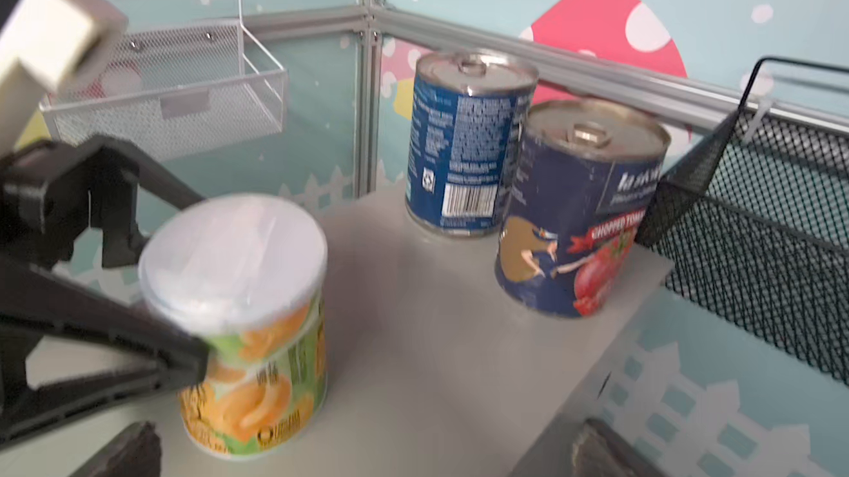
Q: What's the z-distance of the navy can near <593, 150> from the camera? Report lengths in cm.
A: about 21.7 cm
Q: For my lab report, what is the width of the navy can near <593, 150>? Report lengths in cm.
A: about 7.1 cm
